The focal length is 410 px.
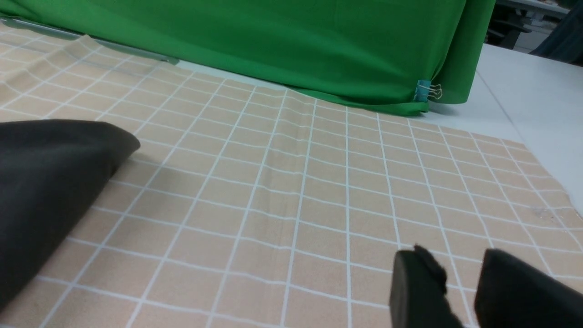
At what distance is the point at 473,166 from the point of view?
0.543 m

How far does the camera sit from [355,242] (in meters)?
0.369

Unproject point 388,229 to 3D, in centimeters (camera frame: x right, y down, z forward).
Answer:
(8.5, 5.6, 39.5)

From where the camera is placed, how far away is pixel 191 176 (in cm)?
39.9

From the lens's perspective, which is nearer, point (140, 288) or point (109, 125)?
point (140, 288)

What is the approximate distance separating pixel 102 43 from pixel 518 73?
90.2cm

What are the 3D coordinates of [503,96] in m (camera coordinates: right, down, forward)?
(0.403, -0.149, 0.824)

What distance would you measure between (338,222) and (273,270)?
9.4 centimetres

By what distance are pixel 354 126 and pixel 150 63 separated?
308 millimetres

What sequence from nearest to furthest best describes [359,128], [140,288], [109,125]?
[140,288] → [109,125] → [359,128]

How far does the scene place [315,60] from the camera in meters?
0.619

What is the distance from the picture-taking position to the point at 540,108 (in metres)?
0.802

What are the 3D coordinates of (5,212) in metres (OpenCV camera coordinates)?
(-0.182, 0.025, 0.255)

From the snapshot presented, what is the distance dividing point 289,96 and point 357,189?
22.4cm

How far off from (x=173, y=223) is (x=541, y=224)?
1.271ft

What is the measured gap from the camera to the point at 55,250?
292mm

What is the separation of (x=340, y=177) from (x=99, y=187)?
23.9 centimetres

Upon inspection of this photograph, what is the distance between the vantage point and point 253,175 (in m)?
0.423

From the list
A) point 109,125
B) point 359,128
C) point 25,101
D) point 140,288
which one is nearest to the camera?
point 140,288

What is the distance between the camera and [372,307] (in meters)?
0.309

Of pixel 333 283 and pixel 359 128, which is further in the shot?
pixel 359 128

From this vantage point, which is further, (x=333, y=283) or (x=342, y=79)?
(x=342, y=79)

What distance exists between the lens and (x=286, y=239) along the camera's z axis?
1.160 feet
